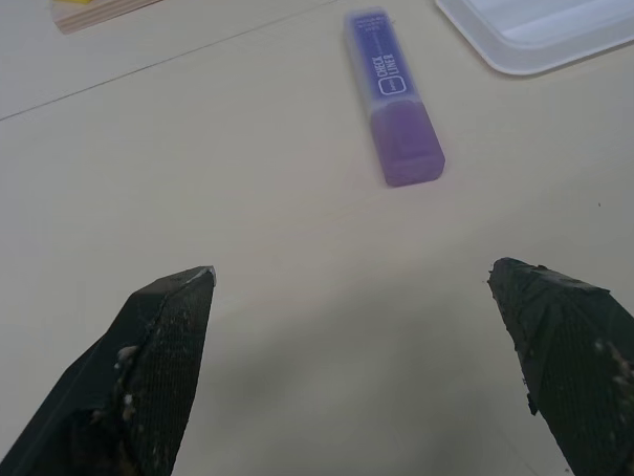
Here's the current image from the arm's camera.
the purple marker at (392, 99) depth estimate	18.9 centimetres.
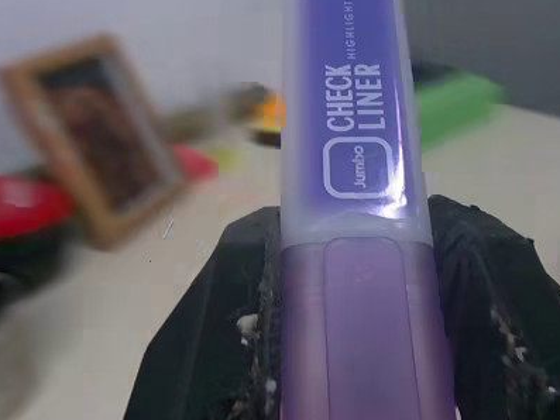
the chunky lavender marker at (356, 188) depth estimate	9.4 centimetres.
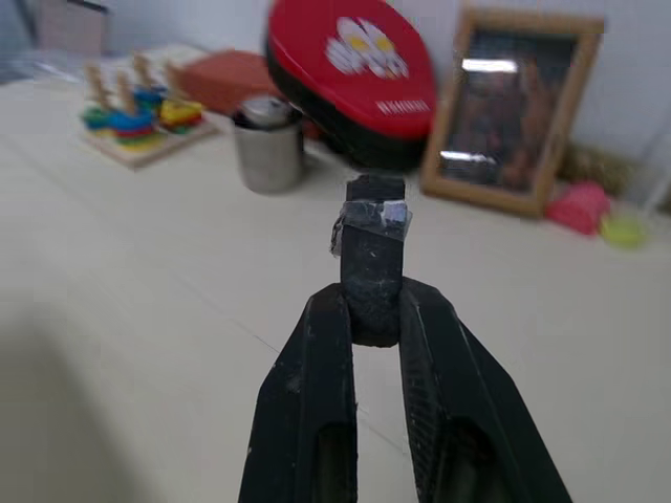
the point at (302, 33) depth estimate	46.1 centimetres.
